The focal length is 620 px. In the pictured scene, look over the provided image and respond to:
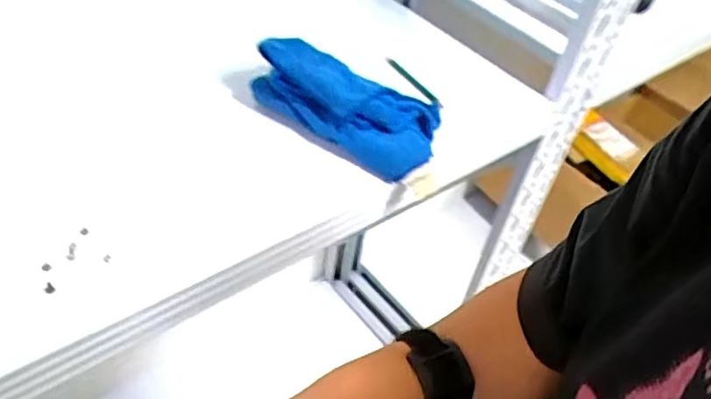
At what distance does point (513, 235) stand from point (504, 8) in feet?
1.241

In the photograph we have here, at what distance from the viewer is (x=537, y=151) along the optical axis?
874mm

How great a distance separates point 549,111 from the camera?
33.37 inches

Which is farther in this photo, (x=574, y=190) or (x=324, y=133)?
(x=574, y=190)

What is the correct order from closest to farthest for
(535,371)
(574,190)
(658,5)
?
(535,371)
(658,5)
(574,190)

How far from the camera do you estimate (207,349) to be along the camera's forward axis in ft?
4.463

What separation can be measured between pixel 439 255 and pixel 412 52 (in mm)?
939

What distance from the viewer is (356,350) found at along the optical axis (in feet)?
5.044

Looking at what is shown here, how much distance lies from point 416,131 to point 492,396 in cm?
34.6

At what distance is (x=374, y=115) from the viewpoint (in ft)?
2.191

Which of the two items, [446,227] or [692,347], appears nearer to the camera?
[692,347]

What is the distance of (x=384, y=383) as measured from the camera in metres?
0.373

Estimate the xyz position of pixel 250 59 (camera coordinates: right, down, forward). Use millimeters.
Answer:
(-132, -176, 782)

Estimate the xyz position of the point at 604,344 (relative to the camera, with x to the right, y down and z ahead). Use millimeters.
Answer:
(133, 77, 331)

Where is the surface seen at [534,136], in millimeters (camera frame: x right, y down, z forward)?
(244, -85, 844)

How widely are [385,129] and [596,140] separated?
1.090 metres

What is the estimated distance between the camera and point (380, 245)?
170.1 centimetres

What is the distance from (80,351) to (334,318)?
1048 millimetres

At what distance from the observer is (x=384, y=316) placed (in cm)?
151.7

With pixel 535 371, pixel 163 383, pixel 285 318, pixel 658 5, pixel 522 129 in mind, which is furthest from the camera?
pixel 285 318

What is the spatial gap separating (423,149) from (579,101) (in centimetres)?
32.3

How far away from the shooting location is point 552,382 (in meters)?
0.404

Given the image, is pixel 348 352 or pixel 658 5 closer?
pixel 658 5
